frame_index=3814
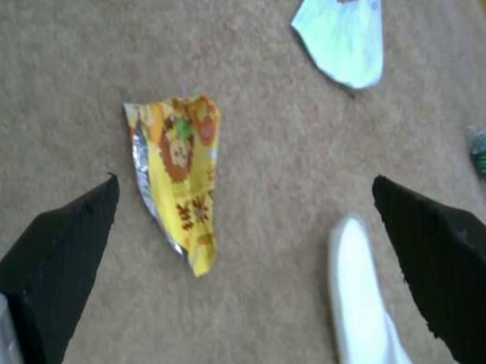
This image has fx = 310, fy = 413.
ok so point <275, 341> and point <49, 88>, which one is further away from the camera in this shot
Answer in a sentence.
Point <275, 341> is farther.
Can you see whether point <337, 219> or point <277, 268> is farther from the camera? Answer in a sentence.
It would be point <337, 219>.
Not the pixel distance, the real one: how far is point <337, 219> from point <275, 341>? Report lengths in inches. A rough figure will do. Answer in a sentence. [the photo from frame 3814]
That's roughly 5 in.
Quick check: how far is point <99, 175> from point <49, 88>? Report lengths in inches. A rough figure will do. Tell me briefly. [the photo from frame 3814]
Around 2 in.
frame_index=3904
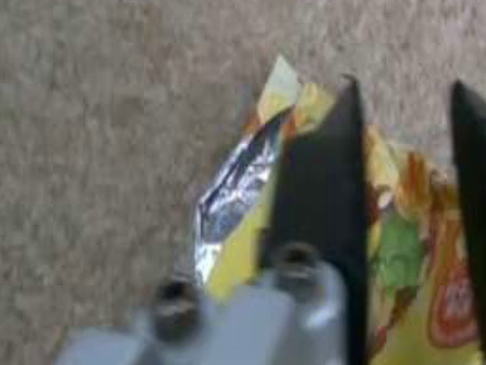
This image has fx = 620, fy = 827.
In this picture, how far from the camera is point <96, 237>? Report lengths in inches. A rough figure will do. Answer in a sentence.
It's roughly 6 in from the lens.
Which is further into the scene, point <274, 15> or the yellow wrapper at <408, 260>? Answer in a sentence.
Point <274, 15> lies farther out.
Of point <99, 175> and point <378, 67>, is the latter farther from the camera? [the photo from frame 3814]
Yes
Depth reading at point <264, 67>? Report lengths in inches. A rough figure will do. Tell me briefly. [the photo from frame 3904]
Roughly 7 in from the viewpoint.
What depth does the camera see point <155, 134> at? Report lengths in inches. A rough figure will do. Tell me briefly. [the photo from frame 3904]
Estimated at 6 in.
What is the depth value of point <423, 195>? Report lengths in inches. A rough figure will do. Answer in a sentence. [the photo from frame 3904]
It's 6 in away.
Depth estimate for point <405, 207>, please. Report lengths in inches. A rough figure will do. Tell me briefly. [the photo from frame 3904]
Roughly 6 in.
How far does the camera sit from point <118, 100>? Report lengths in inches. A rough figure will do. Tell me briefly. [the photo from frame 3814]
Approximately 10 in.
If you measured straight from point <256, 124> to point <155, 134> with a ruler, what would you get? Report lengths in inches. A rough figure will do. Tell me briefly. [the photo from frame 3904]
1 in or so.
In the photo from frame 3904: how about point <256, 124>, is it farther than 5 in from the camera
Yes
